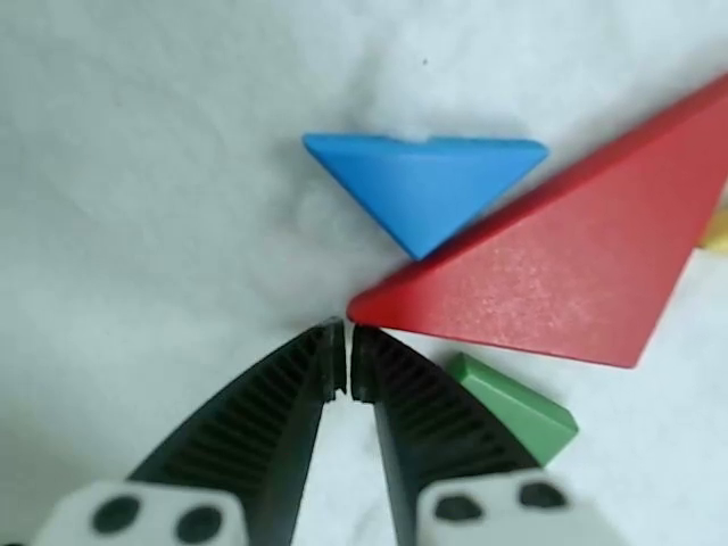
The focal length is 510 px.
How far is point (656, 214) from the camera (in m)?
0.11
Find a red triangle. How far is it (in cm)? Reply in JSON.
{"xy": [557, 279], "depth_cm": 11.1}
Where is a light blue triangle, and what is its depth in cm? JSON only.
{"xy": [427, 182], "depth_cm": 10.1}
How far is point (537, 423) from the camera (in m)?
0.12
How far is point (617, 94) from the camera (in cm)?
10.5
